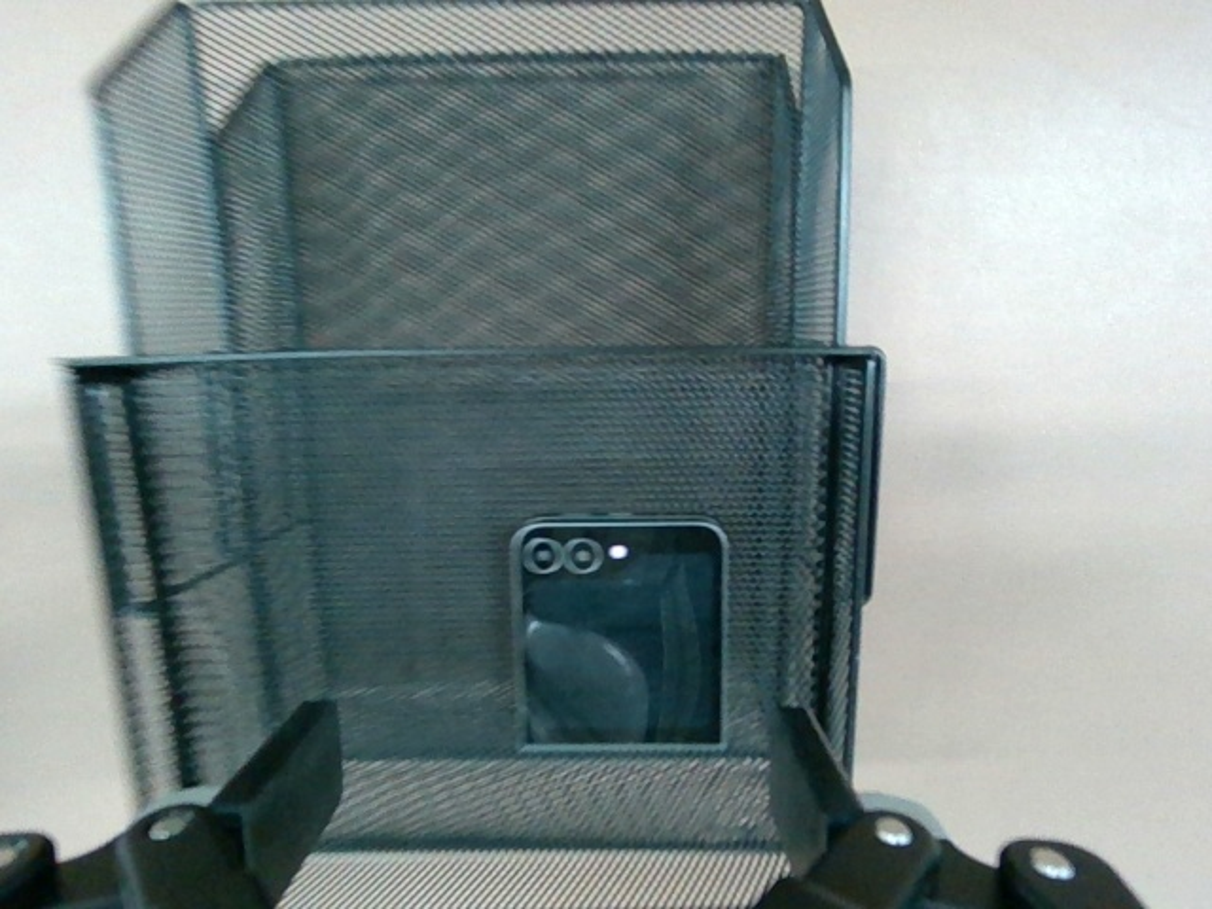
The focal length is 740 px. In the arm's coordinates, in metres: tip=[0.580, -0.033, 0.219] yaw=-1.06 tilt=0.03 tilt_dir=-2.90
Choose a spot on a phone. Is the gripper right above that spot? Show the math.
Phone: at (620, 597)
Where the gripper would land: (579, 594)
Offset right in the image ≈ 0.014 m
Offset up in the image ≈ -0.001 m
Image right, in the arm's axes = (cos(yaw), sin(yaw)) = (cos(-1.06), sin(-1.06)) = (0.489, -0.872)
Image up, in the arm's axes = (-sin(yaw), cos(yaw)) = (0.872, 0.489)
Move = offset right × image right + offset up × image up = 0.014 × (0.489, -0.872) + (-0.001) × (0.872, 0.489) = (0.006, -0.013) m
Target = tip + move = (0.580, -0.033) + (0.006, -0.013) = (0.586, -0.046) m
Length of the move = √(0.006² + (-0.013)²) = 0.014 m
Lined up (within 0.02 m)? 0.014 < 0.02, so yes
